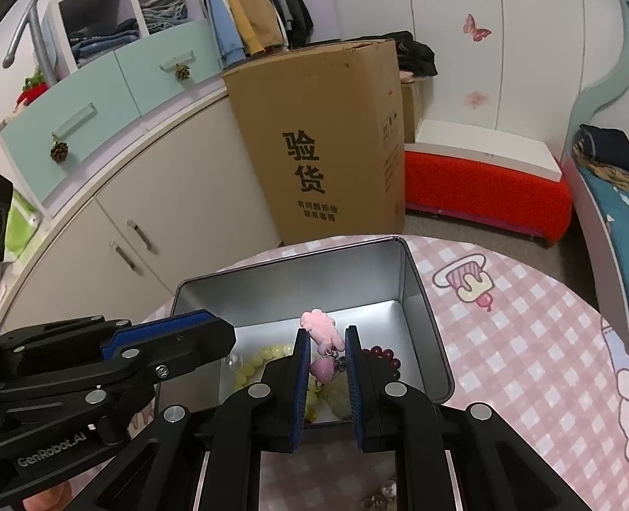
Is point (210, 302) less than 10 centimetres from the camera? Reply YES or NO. NO
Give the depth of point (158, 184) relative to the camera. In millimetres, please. 633 millimetres
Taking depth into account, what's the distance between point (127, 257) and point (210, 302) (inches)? 22.1 inches
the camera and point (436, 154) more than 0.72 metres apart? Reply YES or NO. YES
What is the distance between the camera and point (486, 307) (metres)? 0.175 metres
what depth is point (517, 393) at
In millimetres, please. 127 millimetres
